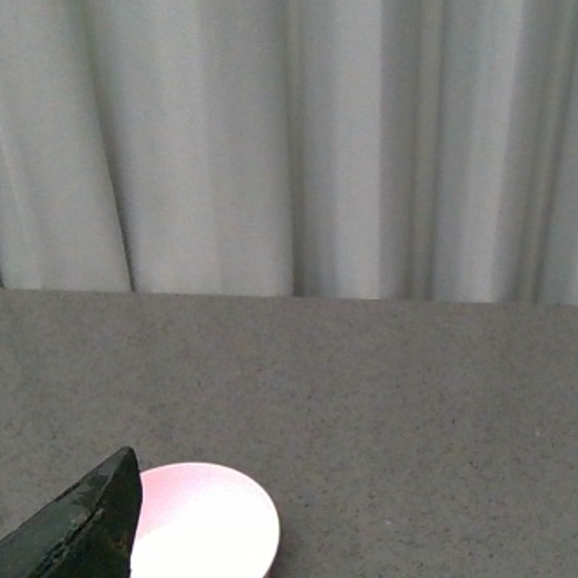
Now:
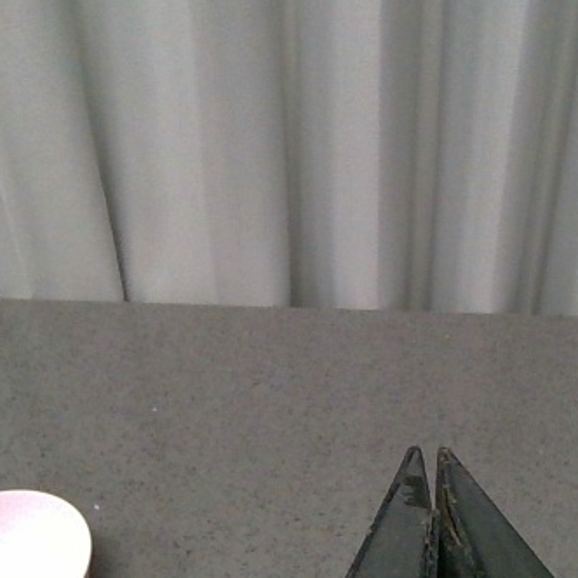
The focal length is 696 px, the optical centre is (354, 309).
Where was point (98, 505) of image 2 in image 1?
hidden
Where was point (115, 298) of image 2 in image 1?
[122, 288]
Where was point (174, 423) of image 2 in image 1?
[181, 407]
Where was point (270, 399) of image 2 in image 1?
[274, 384]
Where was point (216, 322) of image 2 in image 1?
[221, 312]
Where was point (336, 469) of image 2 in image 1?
[339, 450]
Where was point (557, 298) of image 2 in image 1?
[556, 288]
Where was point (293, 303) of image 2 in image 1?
[296, 293]
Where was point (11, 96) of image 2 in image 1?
[22, 90]
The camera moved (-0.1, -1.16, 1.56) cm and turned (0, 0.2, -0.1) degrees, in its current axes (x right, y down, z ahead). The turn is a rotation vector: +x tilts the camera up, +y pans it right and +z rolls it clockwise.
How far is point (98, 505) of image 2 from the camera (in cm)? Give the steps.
Same point in image 1: hidden, so can't triangulate
Depth ≈ 48.7 cm
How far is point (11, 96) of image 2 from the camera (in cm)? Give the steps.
Same point in image 1: (22, 90)
Lens distortion: small
Without the rotation = (22, 90) rotated by (0, -0.2, 0.1) degrees = (19, 89)
Disparity in x = 19 - 11 = 8 px, too small to triangulate
Depth ≈ 60.5 cm
